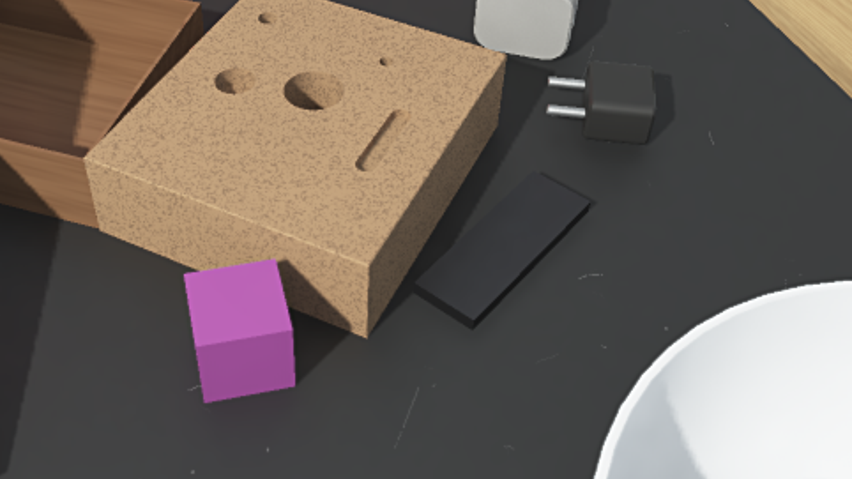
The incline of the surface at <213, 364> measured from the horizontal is 90°.
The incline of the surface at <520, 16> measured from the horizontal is 90°.
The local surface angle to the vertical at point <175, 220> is 0°.
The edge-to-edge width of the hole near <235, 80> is 0.6 in.
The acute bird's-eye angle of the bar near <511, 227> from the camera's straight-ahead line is 34°.
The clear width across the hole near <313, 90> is 0.9 in.
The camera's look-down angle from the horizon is 47°.
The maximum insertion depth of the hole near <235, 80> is 0.3 in.
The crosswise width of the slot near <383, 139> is 0.3 in.
